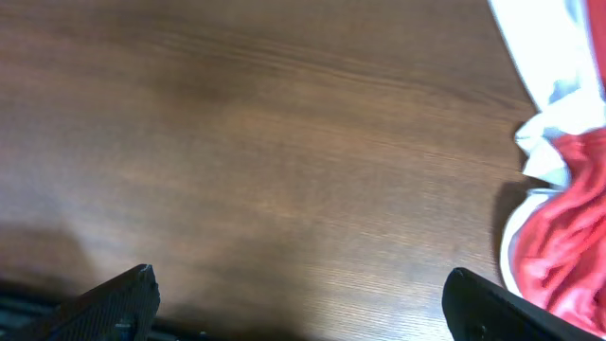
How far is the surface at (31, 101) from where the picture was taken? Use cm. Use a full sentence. In this image, the depth of the surface at (31, 101) is roughly 39.1 cm.
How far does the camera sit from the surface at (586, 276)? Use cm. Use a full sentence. In this image, the depth of the surface at (586, 276) is roughly 30.5 cm.
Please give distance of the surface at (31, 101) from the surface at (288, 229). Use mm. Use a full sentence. The straight-line distance between the surface at (31, 101) and the surface at (288, 229) is 369 mm.
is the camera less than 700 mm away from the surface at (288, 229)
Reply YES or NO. YES
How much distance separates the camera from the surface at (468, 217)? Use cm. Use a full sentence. Along the camera's viewing axis, the surface at (468, 217) is 34.5 cm out.
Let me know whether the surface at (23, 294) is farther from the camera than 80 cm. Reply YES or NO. NO
